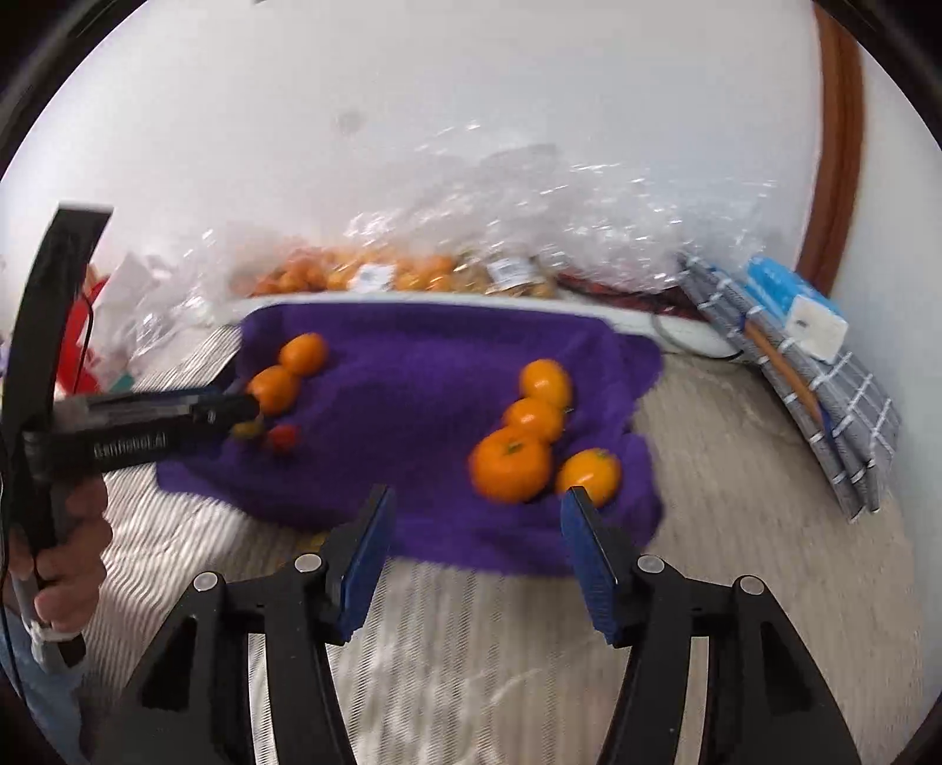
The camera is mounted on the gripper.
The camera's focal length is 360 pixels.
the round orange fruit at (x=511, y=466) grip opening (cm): 5
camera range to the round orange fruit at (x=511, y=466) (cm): 19
